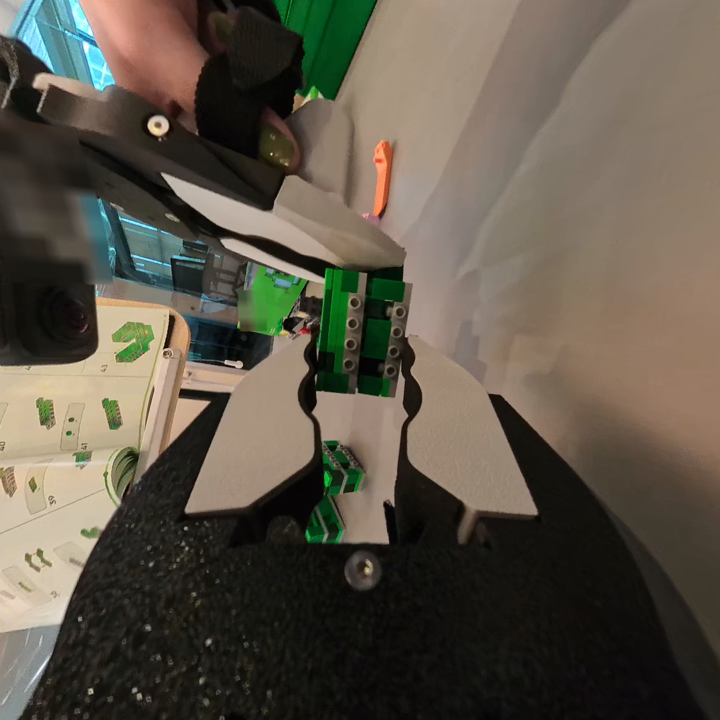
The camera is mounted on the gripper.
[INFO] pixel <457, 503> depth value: 6 centimeters
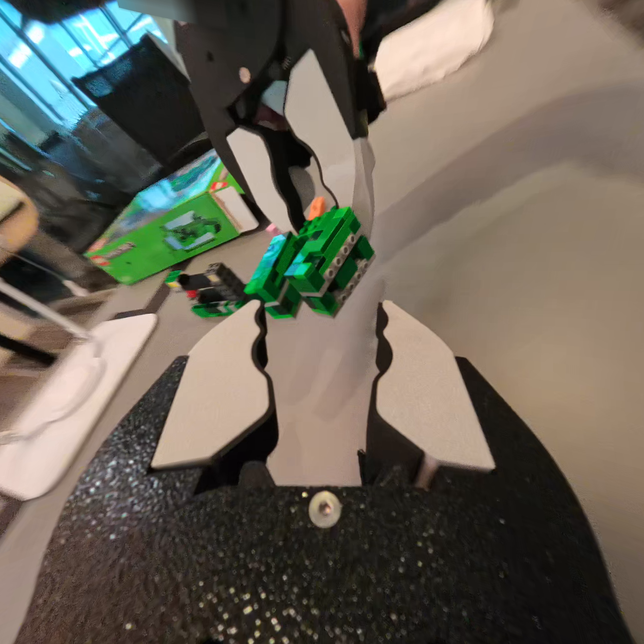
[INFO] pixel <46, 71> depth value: 381 centimeters
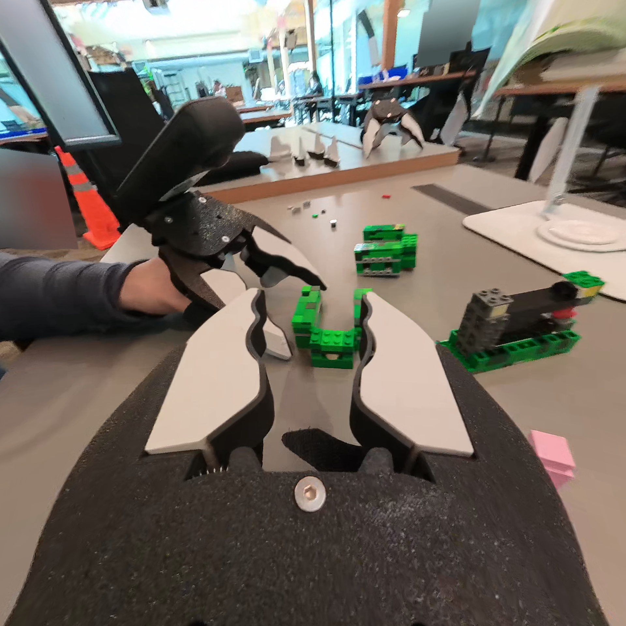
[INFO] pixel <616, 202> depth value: 168 centimeters
